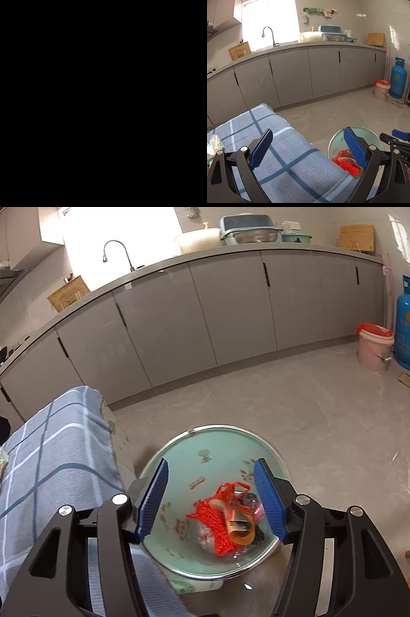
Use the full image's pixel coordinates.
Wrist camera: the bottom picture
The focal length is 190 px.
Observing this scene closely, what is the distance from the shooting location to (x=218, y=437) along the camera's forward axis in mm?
311

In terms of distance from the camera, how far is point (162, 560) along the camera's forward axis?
18.3 cm

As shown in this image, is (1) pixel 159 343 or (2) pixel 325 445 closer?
(2) pixel 325 445

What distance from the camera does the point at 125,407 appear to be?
50.42 inches

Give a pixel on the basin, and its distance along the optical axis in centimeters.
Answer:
[209,446], 33.0 centimeters

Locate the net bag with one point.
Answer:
(220,519)

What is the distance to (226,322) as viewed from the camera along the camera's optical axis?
3.350ft

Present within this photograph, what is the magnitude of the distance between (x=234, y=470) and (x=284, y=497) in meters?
0.309

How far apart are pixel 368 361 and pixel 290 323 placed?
56.6 cm

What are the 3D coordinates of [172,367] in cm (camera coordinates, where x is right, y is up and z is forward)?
(-19.4, 26.8, 115.0)

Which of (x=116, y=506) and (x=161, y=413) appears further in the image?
(x=161, y=413)

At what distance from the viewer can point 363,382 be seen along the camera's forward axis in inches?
33.19

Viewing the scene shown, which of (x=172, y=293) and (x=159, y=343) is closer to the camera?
(x=172, y=293)

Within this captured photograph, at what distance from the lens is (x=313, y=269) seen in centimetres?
82.8

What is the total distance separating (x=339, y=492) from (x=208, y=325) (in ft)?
3.343

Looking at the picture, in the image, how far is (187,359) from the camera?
3.717 ft

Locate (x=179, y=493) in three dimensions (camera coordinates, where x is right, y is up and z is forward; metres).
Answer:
(-0.050, -0.156, 0.351)

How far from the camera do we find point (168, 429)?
993 millimetres

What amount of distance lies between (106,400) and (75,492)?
117.4cm
